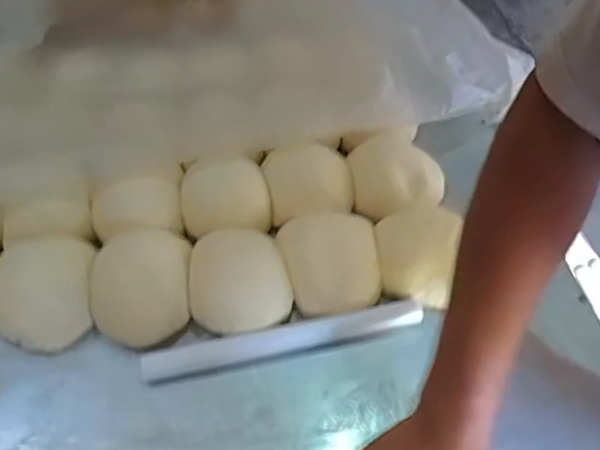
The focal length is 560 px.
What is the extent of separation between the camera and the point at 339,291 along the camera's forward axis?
0.529 m

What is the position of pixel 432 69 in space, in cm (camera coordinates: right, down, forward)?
(16.1, -18.8, 67.7)

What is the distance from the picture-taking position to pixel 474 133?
0.724 m

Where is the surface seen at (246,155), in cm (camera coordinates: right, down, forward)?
(-5.6, -7.4, 60.6)

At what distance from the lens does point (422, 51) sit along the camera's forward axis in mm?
686

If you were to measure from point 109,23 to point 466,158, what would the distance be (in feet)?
1.752

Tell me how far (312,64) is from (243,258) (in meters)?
0.361

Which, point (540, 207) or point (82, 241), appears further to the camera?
point (82, 241)

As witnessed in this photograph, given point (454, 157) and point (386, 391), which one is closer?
point (386, 391)

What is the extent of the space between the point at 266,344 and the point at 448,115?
1.158 feet

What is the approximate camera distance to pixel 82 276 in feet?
1.805

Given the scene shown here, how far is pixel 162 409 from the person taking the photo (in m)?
0.480

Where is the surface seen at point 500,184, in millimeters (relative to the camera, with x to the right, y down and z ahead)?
(142, -29, 393)

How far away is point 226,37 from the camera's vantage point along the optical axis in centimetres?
79.0

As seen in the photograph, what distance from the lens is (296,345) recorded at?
1.665ft

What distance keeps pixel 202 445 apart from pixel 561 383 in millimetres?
313

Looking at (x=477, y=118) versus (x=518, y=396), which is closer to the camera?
(x=518, y=396)

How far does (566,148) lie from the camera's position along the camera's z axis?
1.233ft

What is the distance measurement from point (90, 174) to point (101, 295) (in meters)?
0.127

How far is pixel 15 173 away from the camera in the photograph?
1.897 feet

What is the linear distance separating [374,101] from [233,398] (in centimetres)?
34.9

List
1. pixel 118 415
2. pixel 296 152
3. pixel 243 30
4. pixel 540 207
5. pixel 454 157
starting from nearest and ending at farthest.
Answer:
pixel 540 207
pixel 118 415
pixel 296 152
pixel 454 157
pixel 243 30

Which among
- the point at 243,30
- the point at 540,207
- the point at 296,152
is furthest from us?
the point at 243,30
